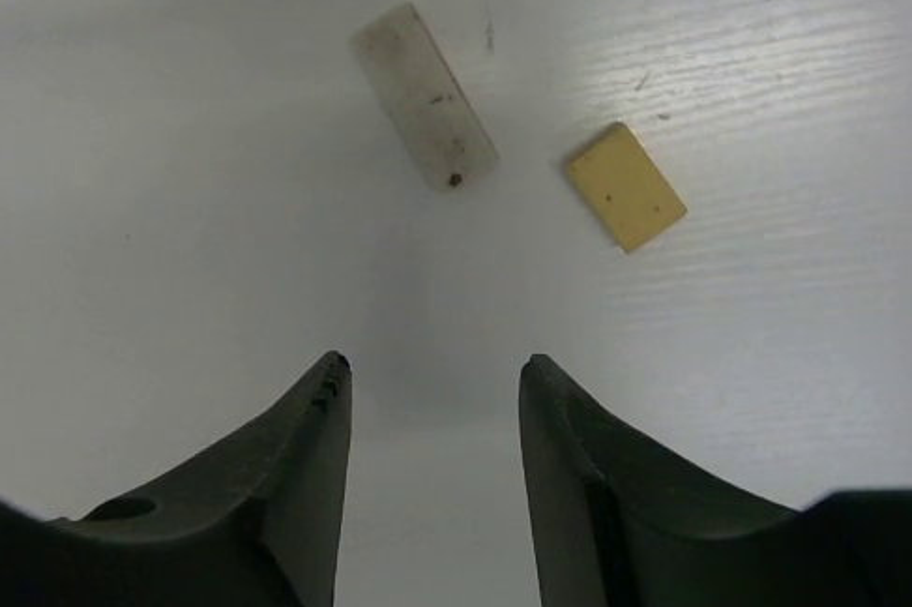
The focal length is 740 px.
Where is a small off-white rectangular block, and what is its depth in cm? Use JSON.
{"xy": [411, 79], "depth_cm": 21.5}
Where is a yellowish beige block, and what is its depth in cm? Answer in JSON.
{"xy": [615, 175], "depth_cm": 21.3}
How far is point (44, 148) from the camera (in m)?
0.239
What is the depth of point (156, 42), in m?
0.226
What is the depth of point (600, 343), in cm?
23.6
